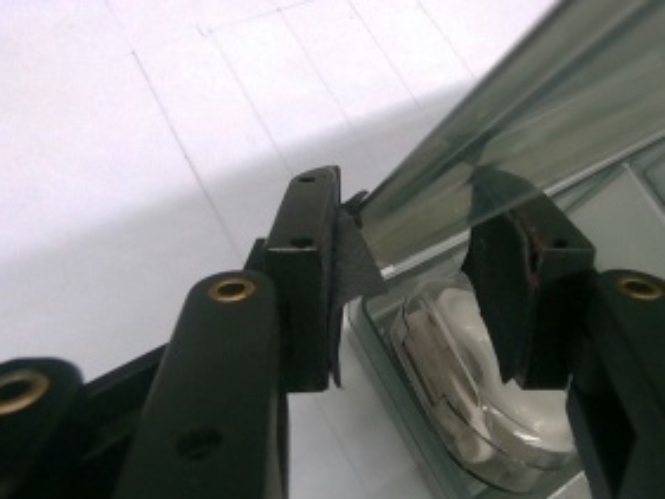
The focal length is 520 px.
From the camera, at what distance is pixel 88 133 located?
0.617 feet

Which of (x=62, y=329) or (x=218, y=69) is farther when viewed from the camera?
(x=218, y=69)

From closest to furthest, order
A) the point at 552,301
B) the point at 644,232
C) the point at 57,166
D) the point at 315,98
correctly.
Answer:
the point at 552,301
the point at 644,232
the point at 57,166
the point at 315,98

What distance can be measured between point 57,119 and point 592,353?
187 mm

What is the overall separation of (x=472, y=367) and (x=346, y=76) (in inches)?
5.23

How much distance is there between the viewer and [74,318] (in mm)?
165

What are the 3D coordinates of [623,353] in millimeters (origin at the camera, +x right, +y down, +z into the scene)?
(38, 14, 64)

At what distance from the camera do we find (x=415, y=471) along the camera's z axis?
0.16 metres

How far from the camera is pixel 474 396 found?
0.12m

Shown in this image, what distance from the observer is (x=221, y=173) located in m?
0.19

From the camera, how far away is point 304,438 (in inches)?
6.20

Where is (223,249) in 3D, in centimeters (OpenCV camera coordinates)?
(-3.6, 0.0, 17.7)

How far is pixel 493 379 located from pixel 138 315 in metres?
0.11

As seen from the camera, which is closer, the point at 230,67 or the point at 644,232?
the point at 644,232

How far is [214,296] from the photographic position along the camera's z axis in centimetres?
7.9

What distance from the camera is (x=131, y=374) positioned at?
0.248 feet

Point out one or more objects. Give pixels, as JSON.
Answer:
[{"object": "lid", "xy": [590, 91]}]

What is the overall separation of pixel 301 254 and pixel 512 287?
3.9 cm
